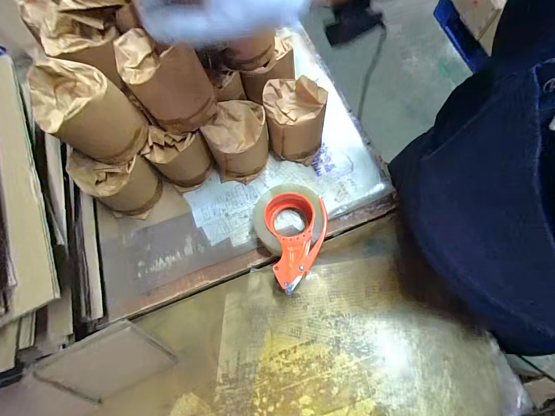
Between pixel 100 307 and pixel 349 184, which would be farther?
pixel 349 184

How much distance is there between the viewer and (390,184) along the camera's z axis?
0.500 m

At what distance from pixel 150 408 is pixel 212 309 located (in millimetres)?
162

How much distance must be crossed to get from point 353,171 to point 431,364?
13.19 inches

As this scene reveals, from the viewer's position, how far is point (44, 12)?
452 mm

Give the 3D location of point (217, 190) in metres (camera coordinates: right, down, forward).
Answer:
(-0.113, -0.033, 0.523)

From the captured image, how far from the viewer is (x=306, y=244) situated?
1.393 feet

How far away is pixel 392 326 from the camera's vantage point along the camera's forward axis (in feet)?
1.435

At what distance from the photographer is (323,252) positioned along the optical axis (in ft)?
1.578

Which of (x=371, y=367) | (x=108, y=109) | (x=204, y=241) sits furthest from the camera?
(x=204, y=241)

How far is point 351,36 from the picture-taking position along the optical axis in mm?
353

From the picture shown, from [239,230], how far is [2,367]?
32.3 cm

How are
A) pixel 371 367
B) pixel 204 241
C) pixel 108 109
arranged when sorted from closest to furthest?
pixel 108 109 → pixel 371 367 → pixel 204 241

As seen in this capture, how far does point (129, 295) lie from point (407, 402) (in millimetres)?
463

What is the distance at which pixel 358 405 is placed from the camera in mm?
406

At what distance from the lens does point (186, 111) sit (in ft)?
1.316

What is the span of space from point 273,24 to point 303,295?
0.378 m

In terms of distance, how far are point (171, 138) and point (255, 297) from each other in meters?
0.292

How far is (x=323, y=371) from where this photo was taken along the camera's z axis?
0.421 metres

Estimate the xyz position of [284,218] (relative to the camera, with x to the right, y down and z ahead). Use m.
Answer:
(0.013, 0.018, 0.499)

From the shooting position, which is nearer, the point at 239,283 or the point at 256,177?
the point at 239,283

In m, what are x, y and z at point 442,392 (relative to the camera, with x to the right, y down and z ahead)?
(0.243, 0.272, 0.409)
